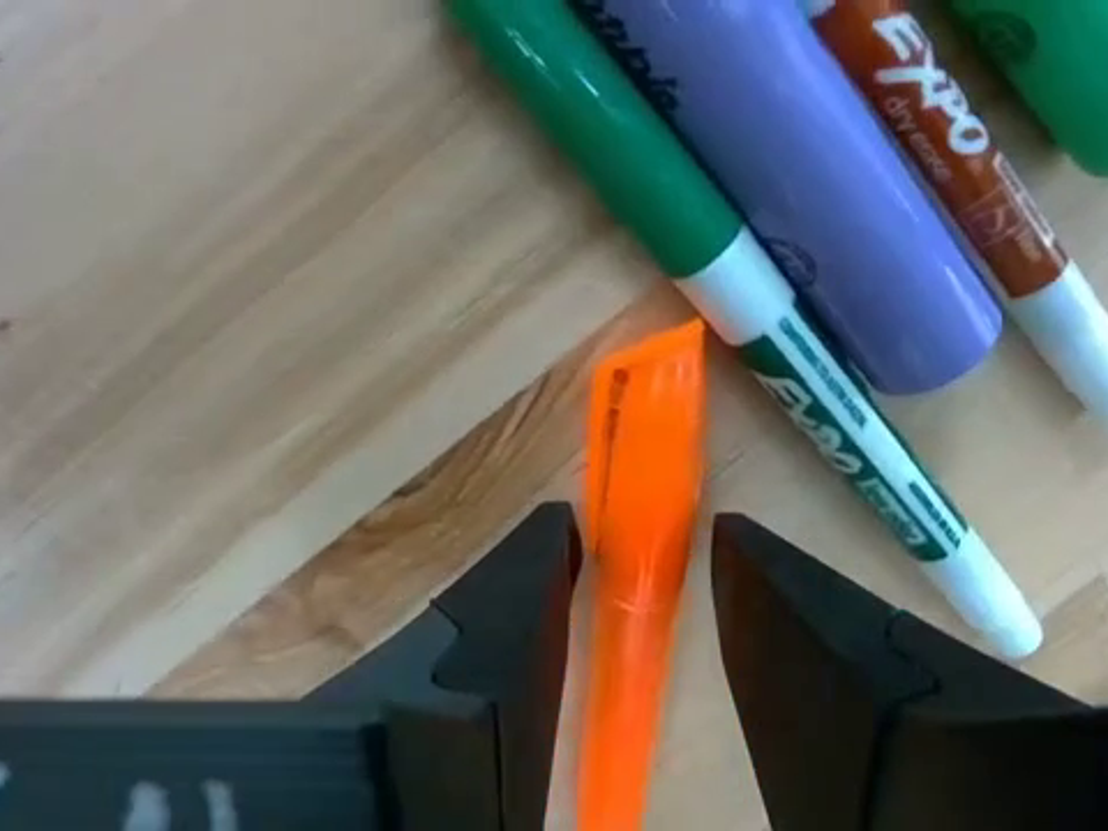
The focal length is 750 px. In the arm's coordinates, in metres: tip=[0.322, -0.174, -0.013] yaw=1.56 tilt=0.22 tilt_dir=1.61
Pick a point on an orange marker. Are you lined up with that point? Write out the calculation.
Orange marker: at (645, 416)
Going straight down, the gripper lands at: (651, 553)
Gap right in the picture ≈ -0.007 m
Gap up in the picture ≈ 0.028 m
Picture right, in the arm's axes = (cos(yaw), sin(yaw)) = (cos(1.56), sin(1.56)) = (0.011, 1.000)
Picture up, in the arm's axes = (-sin(yaw), cos(yaw)) = (-1.000, 0.011)
Move = gap right × picture right + gap up × picture up = -0.007 × (0.011, 1.000) + 0.028 × (-1.000, 0.011) = (-0.028, -0.007) m
Target = tip + move = (0.322, -0.174) + (-0.028, -0.007) = (0.294, -0.181) m
Length of the move = √((-0.028)² + (-0.007)²) = 0.029 m
Lined up (within 0.02 m)? 0.029 ≥ 0.02, so no
